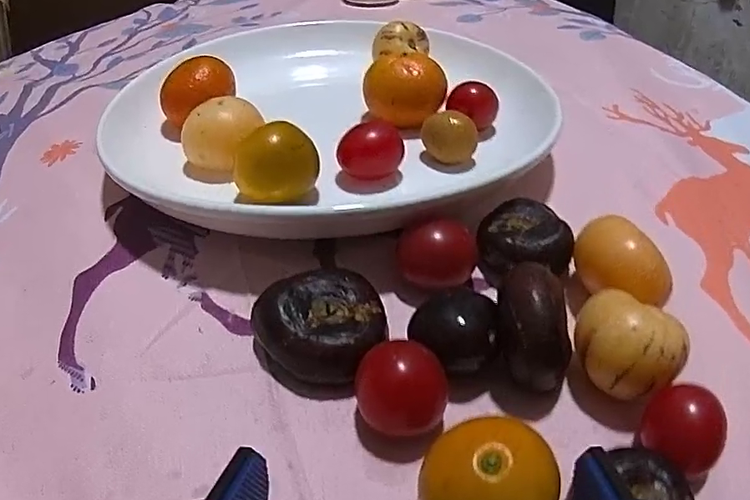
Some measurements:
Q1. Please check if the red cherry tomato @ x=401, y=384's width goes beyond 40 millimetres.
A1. no

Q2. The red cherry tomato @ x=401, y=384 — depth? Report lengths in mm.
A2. 145

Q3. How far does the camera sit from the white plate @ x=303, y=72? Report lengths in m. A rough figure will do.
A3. 0.33

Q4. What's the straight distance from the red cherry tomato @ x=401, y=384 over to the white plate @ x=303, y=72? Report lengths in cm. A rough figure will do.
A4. 28

